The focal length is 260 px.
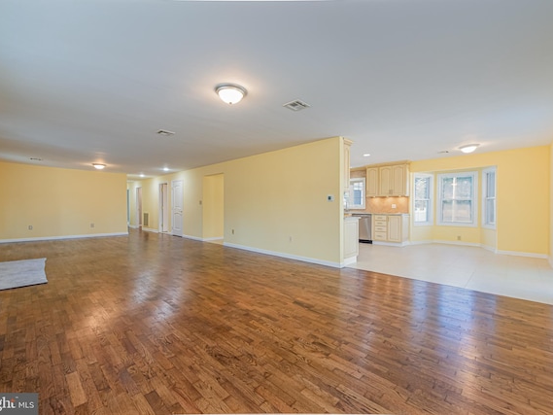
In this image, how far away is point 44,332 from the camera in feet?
7.98

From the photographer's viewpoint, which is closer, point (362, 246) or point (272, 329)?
point (272, 329)

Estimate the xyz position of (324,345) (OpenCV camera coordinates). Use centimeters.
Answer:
(40, 116, 217)

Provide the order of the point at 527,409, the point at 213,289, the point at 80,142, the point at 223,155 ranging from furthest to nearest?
the point at 223,155, the point at 80,142, the point at 213,289, the point at 527,409

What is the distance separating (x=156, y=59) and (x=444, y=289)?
440 cm

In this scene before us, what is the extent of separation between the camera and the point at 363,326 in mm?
2525

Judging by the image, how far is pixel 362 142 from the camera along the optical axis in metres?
5.28

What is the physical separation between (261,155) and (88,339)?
4.98 meters

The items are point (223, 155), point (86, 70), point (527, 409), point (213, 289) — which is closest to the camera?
point (527, 409)

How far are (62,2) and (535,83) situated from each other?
4.14 meters

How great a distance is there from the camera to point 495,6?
1628 millimetres

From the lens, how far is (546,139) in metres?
4.89

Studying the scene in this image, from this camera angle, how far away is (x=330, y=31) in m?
1.90

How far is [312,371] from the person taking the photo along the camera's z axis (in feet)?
6.01

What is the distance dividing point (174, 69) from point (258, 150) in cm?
361

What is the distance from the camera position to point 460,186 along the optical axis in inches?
297

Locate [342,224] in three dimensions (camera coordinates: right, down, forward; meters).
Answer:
(1.27, 0.32, 4.93)

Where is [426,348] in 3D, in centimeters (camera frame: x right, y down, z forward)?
(124, 116, 212)

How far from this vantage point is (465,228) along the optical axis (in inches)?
292

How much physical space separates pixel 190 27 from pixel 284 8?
0.69m

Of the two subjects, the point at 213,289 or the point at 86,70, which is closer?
the point at 86,70

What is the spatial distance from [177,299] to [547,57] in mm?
4442

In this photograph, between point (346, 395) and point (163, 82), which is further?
point (163, 82)
